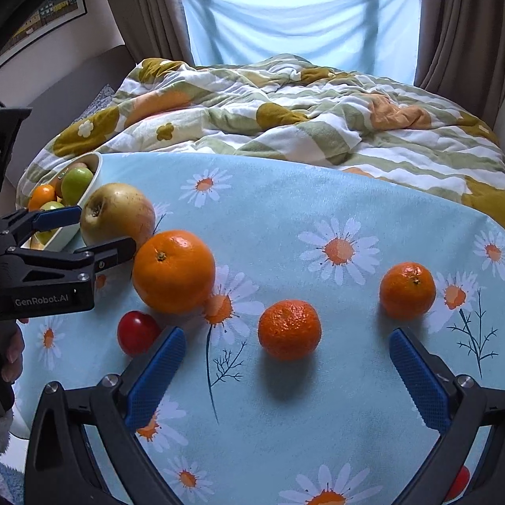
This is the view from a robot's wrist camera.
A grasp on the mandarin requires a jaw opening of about 1.4 inches.
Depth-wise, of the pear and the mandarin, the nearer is the mandarin.
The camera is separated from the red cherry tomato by 5.2 inches.
